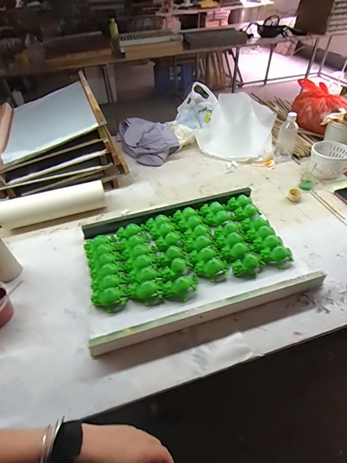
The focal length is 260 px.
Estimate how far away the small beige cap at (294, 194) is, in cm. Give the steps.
Edges: (286, 196), (302, 196)
Real size ≈ 5.6 cm
Apparent size = 302 - 286 = 16 px
Distance = focal length × real size / apparent size = 260 × 5.6 / 16 = 91.0 cm
